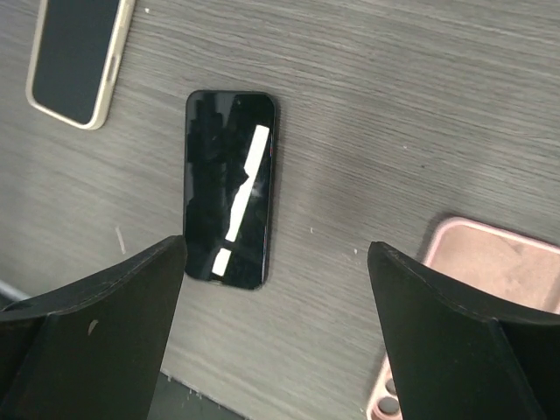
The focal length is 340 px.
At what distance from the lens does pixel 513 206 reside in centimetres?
21.2

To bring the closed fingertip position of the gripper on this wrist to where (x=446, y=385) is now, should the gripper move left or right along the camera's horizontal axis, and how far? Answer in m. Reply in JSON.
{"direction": "right", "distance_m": 0.042}

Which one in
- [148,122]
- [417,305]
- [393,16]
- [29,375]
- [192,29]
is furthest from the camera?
[148,122]

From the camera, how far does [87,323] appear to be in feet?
0.252

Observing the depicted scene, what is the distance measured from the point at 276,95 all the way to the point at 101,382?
205mm

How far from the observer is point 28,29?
0.291 meters

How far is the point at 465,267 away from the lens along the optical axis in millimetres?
220

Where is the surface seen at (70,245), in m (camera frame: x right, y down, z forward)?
(-0.194, 0.033, 0.312)

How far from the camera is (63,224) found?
31.1 cm

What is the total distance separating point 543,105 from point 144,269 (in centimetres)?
23.3

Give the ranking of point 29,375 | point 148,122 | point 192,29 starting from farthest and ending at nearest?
point 148,122
point 192,29
point 29,375

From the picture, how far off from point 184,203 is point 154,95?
0.288 ft

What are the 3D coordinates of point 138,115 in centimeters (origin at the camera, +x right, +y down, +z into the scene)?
(-11.5, -7.6, 27.4)

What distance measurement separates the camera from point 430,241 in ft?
0.733

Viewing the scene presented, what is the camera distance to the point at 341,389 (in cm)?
26.0

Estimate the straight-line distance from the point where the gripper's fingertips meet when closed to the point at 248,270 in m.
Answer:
0.116

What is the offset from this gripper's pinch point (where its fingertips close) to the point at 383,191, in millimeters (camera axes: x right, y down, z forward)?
(72, -30, 82)

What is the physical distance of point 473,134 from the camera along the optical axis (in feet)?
0.695

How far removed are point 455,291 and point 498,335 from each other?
0.093 ft

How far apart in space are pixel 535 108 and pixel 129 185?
29.3 centimetres

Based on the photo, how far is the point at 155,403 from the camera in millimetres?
311

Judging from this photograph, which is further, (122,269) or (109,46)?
(109,46)

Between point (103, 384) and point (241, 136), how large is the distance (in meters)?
0.188

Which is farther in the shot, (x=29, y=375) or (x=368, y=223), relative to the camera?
(x=368, y=223)

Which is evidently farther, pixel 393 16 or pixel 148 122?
pixel 148 122

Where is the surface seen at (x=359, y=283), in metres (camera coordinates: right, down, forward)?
(0.056, 0.053, 0.245)

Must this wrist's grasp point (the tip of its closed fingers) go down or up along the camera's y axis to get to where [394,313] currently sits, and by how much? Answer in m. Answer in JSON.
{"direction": "down", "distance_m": 0.018}
